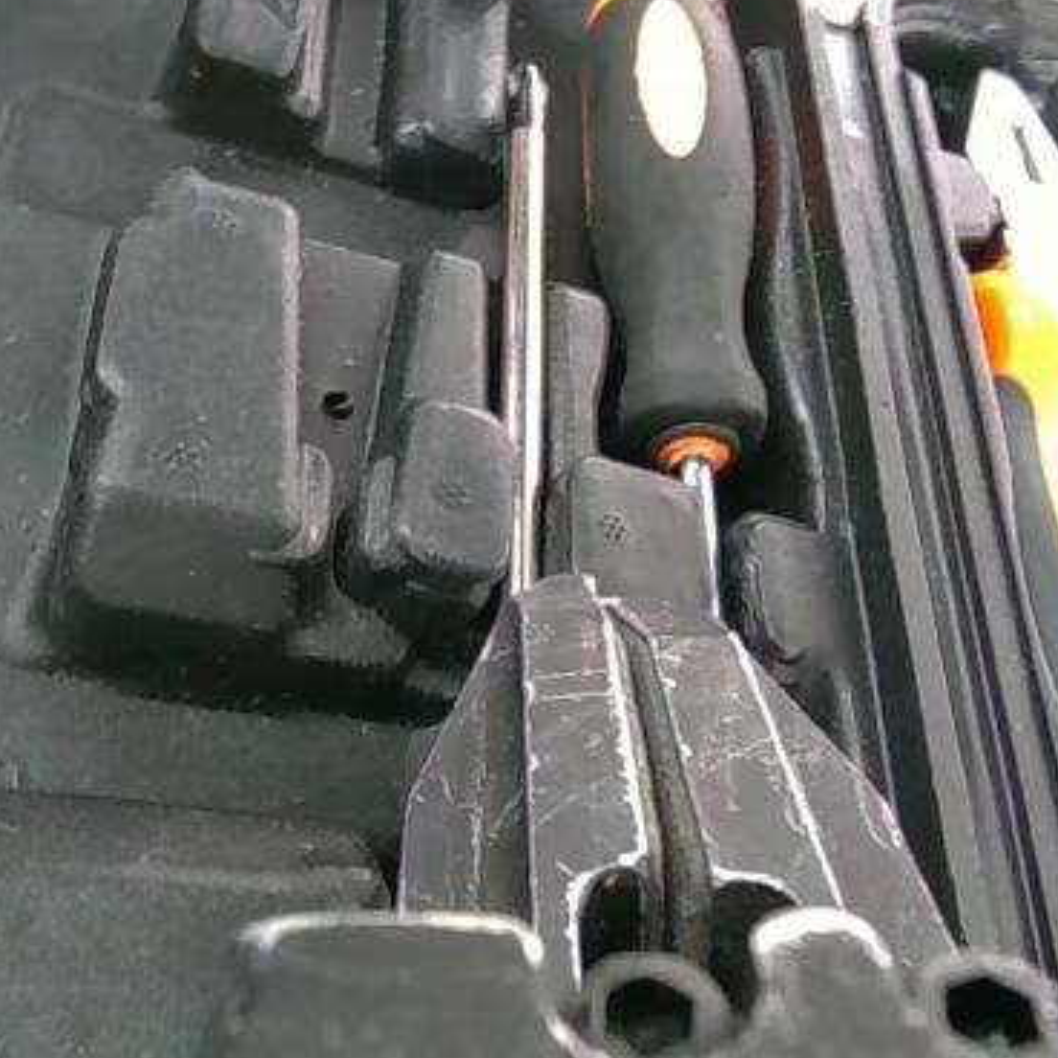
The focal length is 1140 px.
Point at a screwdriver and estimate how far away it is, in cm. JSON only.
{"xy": [671, 202], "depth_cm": 15.4}
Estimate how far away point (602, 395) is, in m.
0.145
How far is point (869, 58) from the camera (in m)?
0.178
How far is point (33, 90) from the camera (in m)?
0.138
